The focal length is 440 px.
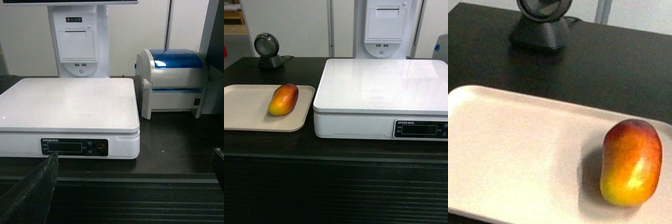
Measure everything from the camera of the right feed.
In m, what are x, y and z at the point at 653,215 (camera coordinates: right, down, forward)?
(0.091, 0.104, 0.442)

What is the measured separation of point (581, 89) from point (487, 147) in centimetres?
19.3

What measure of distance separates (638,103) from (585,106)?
86 mm

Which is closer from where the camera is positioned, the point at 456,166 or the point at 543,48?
the point at 456,166

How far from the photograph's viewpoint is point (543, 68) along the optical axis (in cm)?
67.3

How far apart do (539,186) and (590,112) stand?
0.158 m

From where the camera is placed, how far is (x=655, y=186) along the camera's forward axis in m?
0.436

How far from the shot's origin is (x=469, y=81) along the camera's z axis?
2.001 feet

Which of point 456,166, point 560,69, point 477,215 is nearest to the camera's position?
point 477,215

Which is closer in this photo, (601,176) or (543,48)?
(601,176)

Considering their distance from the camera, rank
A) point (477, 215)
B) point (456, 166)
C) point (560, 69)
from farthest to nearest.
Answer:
point (560, 69)
point (456, 166)
point (477, 215)

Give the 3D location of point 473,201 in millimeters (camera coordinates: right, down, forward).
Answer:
(-87, 89, 421)

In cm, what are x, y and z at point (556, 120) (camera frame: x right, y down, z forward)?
(-0.5, 1.1, 56.0)

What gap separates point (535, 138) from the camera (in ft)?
1.709

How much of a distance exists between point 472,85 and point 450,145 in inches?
5.52

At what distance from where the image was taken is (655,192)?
47.1cm

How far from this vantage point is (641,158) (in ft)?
1.425

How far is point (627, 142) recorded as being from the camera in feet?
1.468

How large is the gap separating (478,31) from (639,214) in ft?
1.499

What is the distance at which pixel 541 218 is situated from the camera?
1.368ft

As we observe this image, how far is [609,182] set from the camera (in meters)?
0.424

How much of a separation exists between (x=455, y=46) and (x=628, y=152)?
0.384 meters
